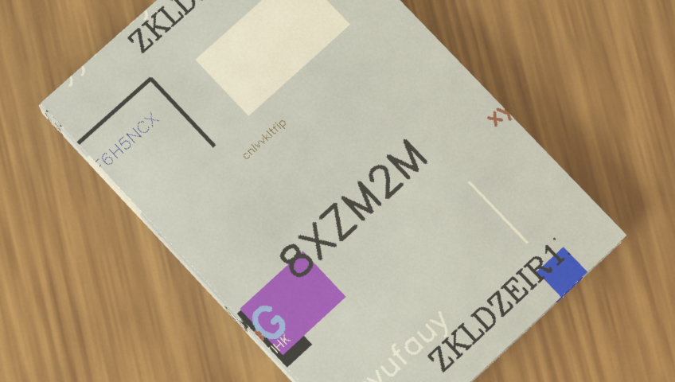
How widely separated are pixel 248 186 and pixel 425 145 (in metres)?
0.07

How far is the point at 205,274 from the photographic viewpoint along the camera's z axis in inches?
34.84

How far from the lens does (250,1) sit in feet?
2.97

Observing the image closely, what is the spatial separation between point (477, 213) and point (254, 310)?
3.43 inches

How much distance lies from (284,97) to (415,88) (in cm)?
4.7

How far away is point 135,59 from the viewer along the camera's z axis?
90.0cm

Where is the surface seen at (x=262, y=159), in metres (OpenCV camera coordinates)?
(-0.027, -0.011, 0.893)

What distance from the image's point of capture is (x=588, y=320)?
89.9 cm

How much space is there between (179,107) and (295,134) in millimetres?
43

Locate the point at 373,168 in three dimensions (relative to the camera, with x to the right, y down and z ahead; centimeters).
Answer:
(1.3, -0.8, 89.3)

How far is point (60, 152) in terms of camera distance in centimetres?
90.8

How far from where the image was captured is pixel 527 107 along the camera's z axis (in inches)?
35.97

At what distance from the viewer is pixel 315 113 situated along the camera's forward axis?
89.7 centimetres

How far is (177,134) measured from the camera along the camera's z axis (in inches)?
35.22

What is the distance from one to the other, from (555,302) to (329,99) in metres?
0.11

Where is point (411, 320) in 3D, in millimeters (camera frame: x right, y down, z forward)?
(26, 46, 883)

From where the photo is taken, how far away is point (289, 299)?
88.4cm

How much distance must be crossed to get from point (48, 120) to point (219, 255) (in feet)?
0.27
